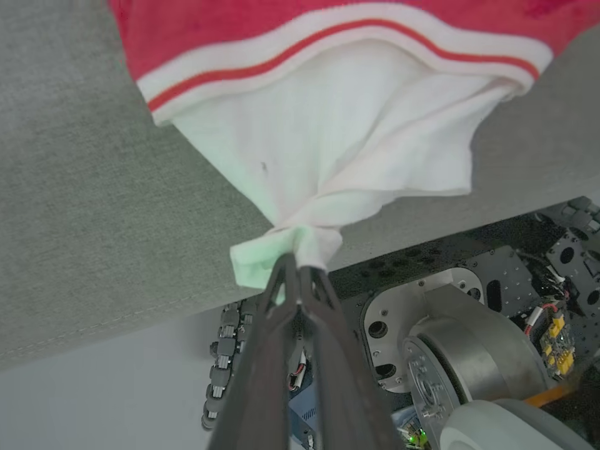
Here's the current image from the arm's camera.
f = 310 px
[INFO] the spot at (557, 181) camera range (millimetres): 178
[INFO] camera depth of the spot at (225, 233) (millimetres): 164
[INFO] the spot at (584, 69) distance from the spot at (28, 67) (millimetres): 274
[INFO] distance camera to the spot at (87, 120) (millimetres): 136
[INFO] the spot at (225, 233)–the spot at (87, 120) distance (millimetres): 82
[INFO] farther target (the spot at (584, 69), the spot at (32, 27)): spot at (584, 69)
